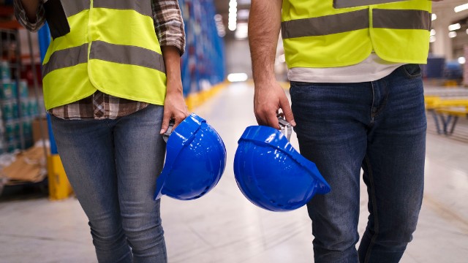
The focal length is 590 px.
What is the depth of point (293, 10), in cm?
199.3
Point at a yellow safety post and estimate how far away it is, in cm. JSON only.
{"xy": [57, 179], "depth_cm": 435.4}
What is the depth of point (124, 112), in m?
2.013
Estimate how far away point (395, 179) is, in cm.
203.6
